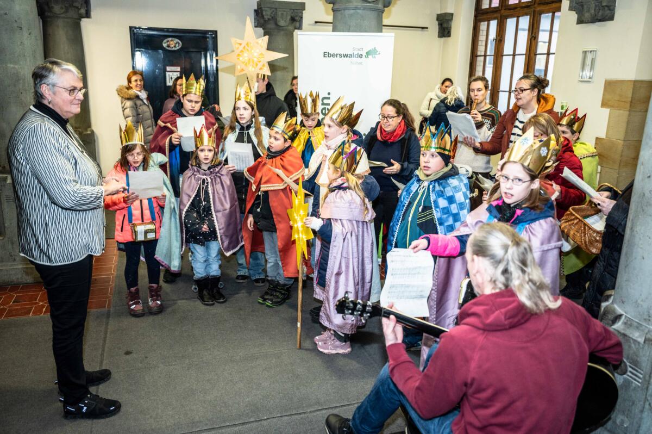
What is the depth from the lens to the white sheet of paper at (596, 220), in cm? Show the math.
Edges: (584, 219), (605, 219)
Real size across the line of sight ≈ 12.9 cm
Size in the image = 605 − 584 = 21 px
Focal length ≈ 520 px
Distance from the camera = focal length × real size ÷ size in the image = 520 × 12.9 ÷ 21 = 319.4 cm
